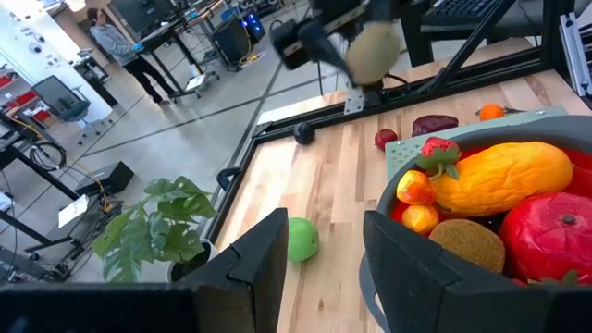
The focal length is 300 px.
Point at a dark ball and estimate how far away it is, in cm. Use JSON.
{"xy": [302, 129], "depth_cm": 77.8}
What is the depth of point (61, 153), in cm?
281.6
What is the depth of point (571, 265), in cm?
19.3
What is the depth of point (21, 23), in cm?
461.5
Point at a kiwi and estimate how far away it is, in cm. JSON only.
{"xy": [461, 235], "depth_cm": 22.6}
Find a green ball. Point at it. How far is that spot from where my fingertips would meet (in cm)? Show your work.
Where the fingertips would meet: at (326, 222), depth: about 11.0 cm
Green ball: at (302, 232), depth: about 50.1 cm
Forward = object depth - fingertip depth = 50.1 - 11.0 = 39.1 cm
Right of the fingertips: about -0.3 cm
Down from the fingertips: about 8.6 cm
Distance = sqrt(forward^2 + right^2 + down^2) = sqrt(39.1^2 + (-0.3)^2 + 8.6^2) = 40.0 cm
